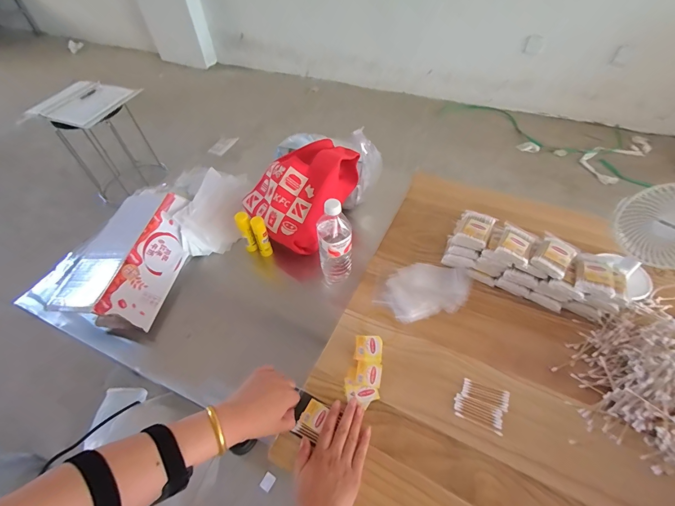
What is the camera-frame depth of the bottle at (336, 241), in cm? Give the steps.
Edge pixels: (331, 198), (339, 281)
True size parallel to the image plane ≈ 17.4 cm
Apparent size = √((339 - 331)² + (281 - 198)²) = 83 px
Focal length ≈ 320 px
Distance from the camera = focal length · true size / apparent size = 320 · 17.4 / 83 = 67.1 cm
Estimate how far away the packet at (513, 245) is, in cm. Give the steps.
Edge pixels: (522, 229), (509, 265)
True size parallel to the image plane ≈ 7.3 cm
Apparent size = √((522 - 509)² + (265 - 229)²) = 38 px
Distance from the camera = focal length · true size / apparent size = 320 · 7.3 / 38 = 61.5 cm
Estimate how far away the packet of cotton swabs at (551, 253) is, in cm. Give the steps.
Edge pixels: (567, 242), (547, 276)
True size parallel to the image plane ≈ 7.2 cm
Apparent size = √((567 - 547)² + (276 - 242)²) = 39 px
Distance from the camera = focal length · true size / apparent size = 320 · 7.2 / 39 = 59.1 cm
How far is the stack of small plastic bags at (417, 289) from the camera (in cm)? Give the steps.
Edge pixels: (375, 301), (470, 278)
True size parallel to the image plane ≈ 19.9 cm
Apparent size = √((470 - 375)² + (301 - 278)²) = 98 px
Distance from the camera = focal length · true size / apparent size = 320 · 19.9 / 98 = 65.0 cm
